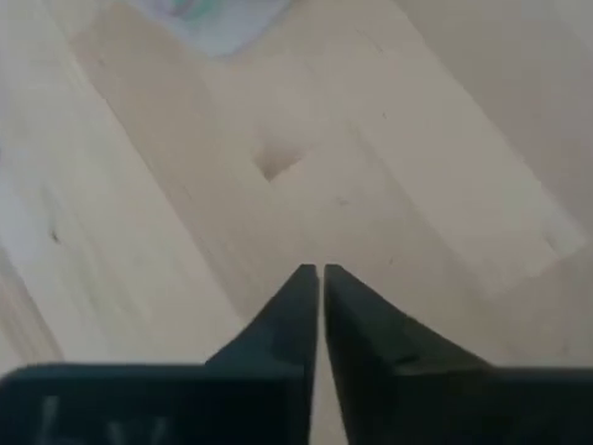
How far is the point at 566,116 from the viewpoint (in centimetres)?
16.8

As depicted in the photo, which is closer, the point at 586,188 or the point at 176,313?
the point at 586,188

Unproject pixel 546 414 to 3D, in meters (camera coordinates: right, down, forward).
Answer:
(0.023, 0.017, 0.037)

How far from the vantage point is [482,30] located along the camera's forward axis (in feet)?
0.577

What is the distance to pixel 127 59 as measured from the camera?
20.5 centimetres

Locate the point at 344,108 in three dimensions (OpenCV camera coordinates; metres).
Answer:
(0.022, -0.052, 0.184)

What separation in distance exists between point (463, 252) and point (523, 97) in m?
0.070

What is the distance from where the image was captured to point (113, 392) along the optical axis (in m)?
0.035

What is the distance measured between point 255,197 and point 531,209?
11.9 centimetres

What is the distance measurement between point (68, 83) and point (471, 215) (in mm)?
213

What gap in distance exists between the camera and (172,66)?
0.200 m

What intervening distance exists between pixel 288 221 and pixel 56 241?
125 mm

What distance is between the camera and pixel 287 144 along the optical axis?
0.188 meters

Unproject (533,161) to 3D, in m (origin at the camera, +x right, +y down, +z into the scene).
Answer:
(0.099, -0.025, 0.169)

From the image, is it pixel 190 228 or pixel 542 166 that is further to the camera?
pixel 190 228

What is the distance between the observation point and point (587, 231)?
16.4cm

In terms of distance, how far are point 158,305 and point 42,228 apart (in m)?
0.079

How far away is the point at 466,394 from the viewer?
3.9cm

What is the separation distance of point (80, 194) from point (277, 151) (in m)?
0.107

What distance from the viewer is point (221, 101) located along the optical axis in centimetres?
19.4
